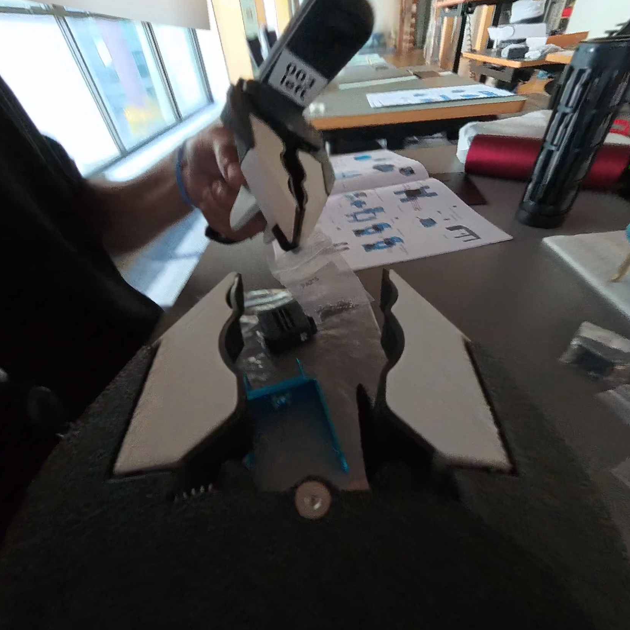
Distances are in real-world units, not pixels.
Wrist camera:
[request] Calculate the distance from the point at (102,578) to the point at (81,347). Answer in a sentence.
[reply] It's about 261 mm.
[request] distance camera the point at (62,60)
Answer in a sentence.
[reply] That's 1969 mm.
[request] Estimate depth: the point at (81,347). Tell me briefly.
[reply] About 251 mm from the camera.
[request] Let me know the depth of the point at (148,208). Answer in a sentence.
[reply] It's roughly 304 mm from the lens.
